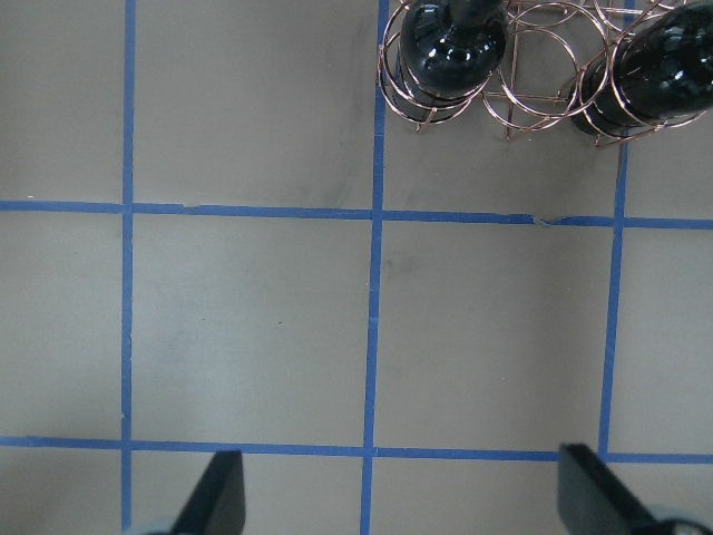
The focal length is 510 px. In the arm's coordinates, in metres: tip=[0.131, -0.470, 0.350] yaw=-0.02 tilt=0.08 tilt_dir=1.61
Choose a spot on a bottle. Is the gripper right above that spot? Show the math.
Bottle: at (453, 39)
Going straight down, the gripper lands at: (374, 320)
Offset right in the picture ≈ 0.047 m
Offset up in the picture ≈ 0.195 m
Picture right, in the arm's axes = (cos(yaw), sin(yaw)) = (cos(-0.02), sin(-0.02)) = (1.000, -0.020)
Picture up, in the arm's axes = (-sin(yaw), cos(yaw)) = (0.020, 1.000)
Move = offset right × picture right + offset up × picture up = 0.047 × (1.000, -0.020) + 0.195 × (0.020, 1.000) = (0.051, 0.194) m
Target = tip + move = (0.131, -0.470) + (0.051, 0.194) = (0.182, -0.276) m
Length of the move = √(0.051² + 0.194²) = 0.201 m
Lined up (within 0.02 m)? 0.201 ≥ 0.02, so no
